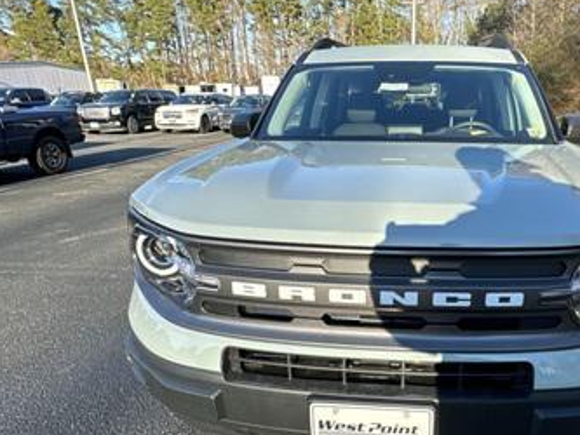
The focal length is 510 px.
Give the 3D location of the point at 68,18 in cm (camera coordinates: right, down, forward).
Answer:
(-2721, -2512, 7380)

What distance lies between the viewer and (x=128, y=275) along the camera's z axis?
4971 millimetres

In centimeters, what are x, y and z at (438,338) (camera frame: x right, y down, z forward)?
(47, 39, 154)

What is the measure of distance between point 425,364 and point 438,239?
0.40 meters

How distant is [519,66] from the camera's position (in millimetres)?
3229

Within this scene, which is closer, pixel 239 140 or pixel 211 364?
pixel 211 364

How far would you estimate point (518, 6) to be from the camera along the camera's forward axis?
97.7ft

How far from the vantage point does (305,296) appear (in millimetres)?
1635

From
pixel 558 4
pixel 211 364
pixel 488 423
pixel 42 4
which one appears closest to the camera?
pixel 488 423

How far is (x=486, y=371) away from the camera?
1494mm

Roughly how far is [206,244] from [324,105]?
1.76m

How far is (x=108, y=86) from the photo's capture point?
198 feet

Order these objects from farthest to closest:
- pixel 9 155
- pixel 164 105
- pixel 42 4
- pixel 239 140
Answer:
1. pixel 42 4
2. pixel 164 105
3. pixel 9 155
4. pixel 239 140

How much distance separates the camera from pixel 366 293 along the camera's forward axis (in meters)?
1.58

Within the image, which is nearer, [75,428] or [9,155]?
[75,428]

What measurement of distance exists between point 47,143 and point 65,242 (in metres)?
6.05

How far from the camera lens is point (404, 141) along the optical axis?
107 inches

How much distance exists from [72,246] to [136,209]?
4.54 m

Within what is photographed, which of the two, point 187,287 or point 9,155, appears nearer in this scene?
point 187,287

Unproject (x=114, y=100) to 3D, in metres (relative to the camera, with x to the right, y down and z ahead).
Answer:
(-7.67, -5.22, 25.56)

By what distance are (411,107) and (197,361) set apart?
80.5 inches

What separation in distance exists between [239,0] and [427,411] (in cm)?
6899

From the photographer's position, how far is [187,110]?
23361 millimetres
